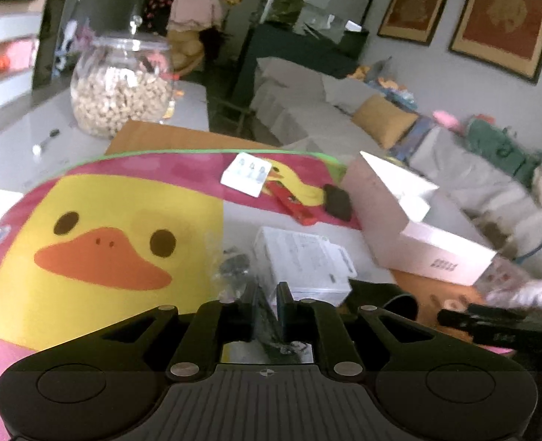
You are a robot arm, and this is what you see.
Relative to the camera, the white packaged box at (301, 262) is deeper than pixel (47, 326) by 10.0 cm.
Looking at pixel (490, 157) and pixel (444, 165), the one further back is pixel (444, 165).
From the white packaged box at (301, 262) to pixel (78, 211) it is 19.8 cm.
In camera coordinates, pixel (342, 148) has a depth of 105.3 cm.
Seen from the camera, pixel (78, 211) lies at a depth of 20.0 cm.
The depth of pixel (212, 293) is 19.5 cm.
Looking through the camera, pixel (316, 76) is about 192.6 cm away.
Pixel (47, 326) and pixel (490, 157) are 128.2 cm apart.
